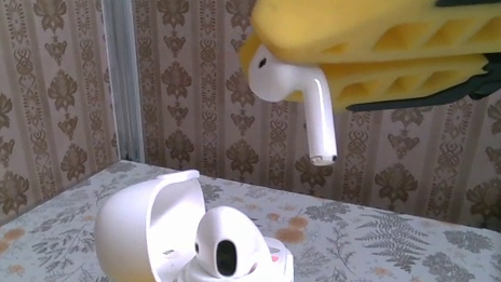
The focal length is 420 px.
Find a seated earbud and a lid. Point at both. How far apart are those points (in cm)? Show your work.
Seated earbud: at (231, 243), depth ≈ 7.0 cm
Lid: at (147, 224), depth ≈ 7.0 cm
Offset across the image ≈ 1.4 cm
Depth offset = 7.0 - 7.0 = 0.0 cm
Straight-line distance = √(offset across the image² + depth offset²) = √(1.4² + 0.0²) = 1.4 cm
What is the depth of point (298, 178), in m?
0.782
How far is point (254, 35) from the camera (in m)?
0.101
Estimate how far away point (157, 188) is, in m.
0.079
